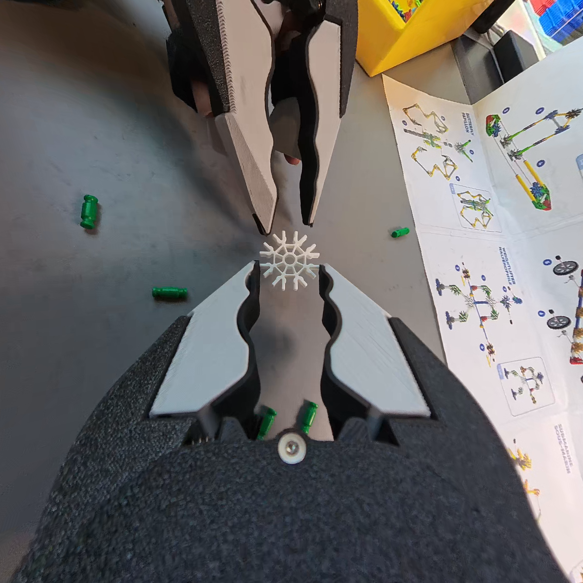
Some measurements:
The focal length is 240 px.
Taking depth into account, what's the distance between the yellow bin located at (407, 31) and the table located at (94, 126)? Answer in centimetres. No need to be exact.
Around 27 cm.
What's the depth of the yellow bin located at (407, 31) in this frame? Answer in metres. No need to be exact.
Around 0.22 m.
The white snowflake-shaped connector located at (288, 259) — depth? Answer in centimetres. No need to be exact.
Around 16 cm.
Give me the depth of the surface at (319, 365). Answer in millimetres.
Around 164 mm.
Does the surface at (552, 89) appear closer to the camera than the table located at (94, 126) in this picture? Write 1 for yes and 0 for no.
0
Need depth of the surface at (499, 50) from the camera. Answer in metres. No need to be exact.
Around 0.41 m.
